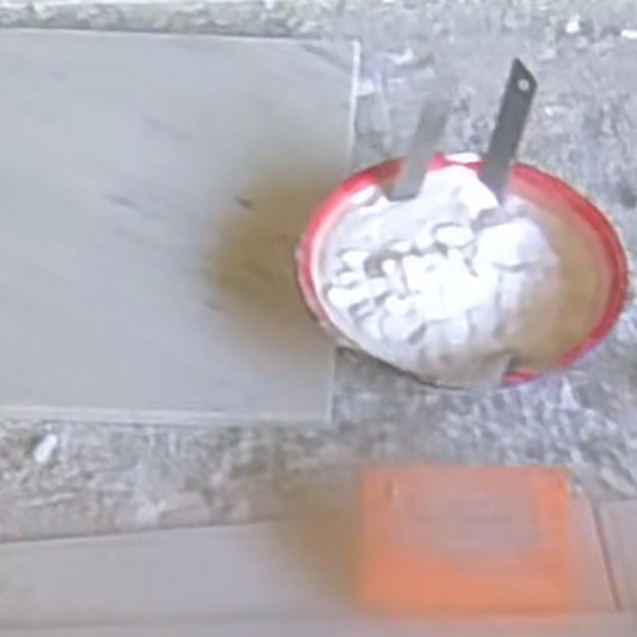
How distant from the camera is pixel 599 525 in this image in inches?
22.11

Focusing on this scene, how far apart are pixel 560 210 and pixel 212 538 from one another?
25.5 centimetres

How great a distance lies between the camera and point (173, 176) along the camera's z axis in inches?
27.72

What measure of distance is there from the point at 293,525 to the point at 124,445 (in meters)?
0.10

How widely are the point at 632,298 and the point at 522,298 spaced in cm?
8.1

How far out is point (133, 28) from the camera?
0.82m

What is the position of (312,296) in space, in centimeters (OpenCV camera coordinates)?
(-0.3, -1.1, 60.6)

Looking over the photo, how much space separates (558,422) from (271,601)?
179mm

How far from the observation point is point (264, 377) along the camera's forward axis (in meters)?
0.62

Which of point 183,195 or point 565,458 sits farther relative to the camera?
point 183,195

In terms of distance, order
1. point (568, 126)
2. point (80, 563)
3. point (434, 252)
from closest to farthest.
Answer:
point (80, 563), point (434, 252), point (568, 126)

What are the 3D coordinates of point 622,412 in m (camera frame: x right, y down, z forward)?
(0.156, 0.048, 0.612)

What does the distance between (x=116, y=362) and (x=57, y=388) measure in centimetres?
3.2

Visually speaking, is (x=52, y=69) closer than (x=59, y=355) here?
No

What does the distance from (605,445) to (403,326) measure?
0.12 m

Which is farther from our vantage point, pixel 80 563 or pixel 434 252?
pixel 434 252

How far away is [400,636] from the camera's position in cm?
50.2

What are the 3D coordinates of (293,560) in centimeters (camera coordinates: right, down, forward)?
(-1.1, 10.9, 54.3)

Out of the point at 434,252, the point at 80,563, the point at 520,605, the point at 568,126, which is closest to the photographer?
the point at 520,605

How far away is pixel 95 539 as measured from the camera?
57.0 cm

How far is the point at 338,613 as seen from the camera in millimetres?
515

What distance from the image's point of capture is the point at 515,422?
60.9cm

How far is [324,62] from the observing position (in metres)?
0.77
